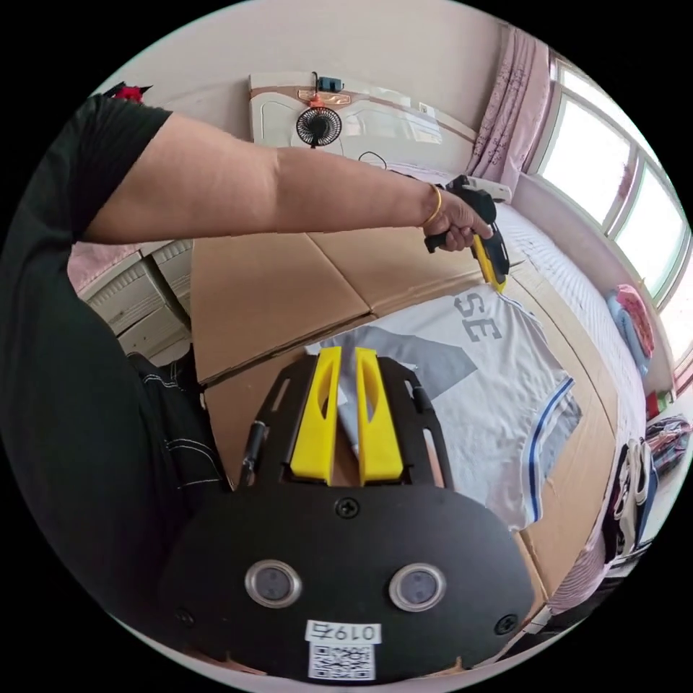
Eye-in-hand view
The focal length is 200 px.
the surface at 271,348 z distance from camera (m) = 0.303
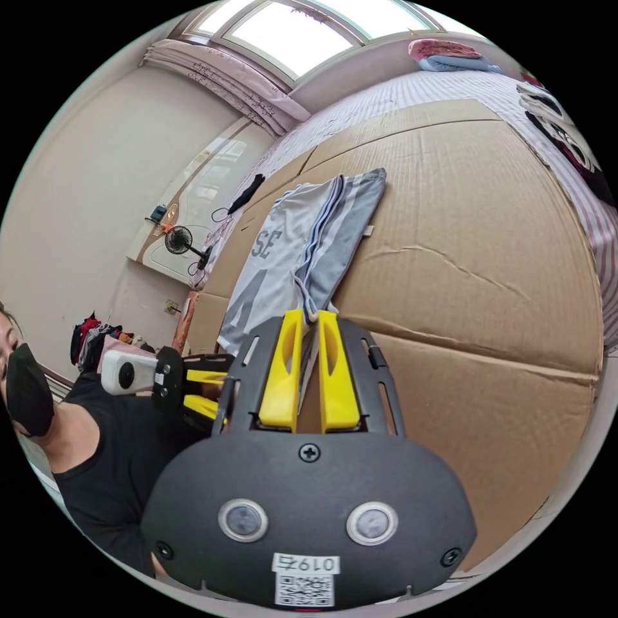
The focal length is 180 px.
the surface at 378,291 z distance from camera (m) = 0.247
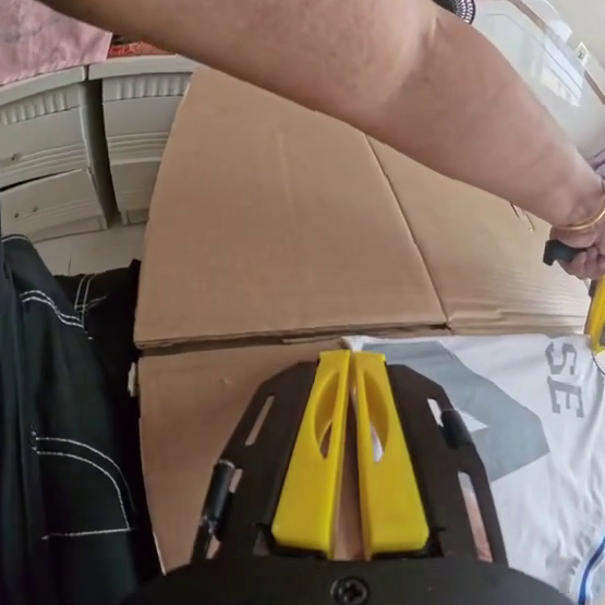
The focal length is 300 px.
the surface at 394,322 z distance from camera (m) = 0.315
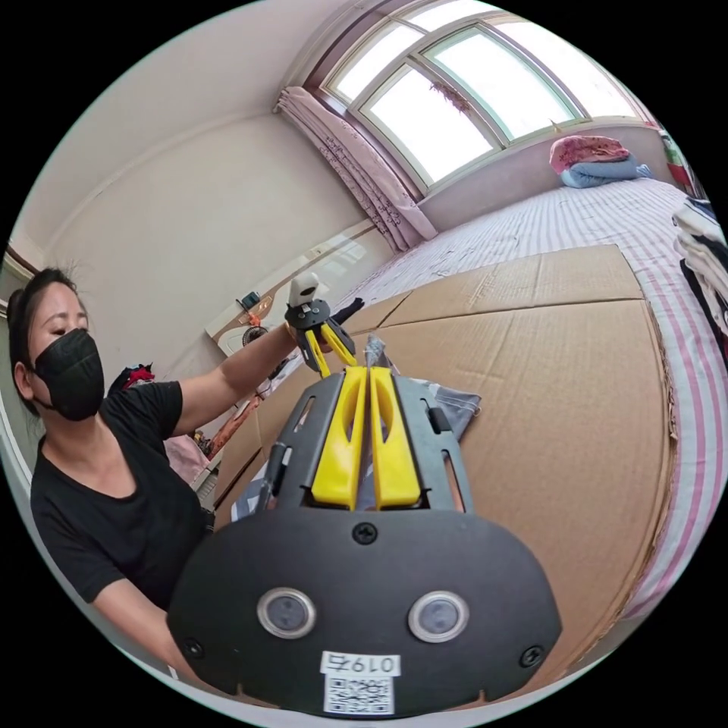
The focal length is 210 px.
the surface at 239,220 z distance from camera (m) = 1.859
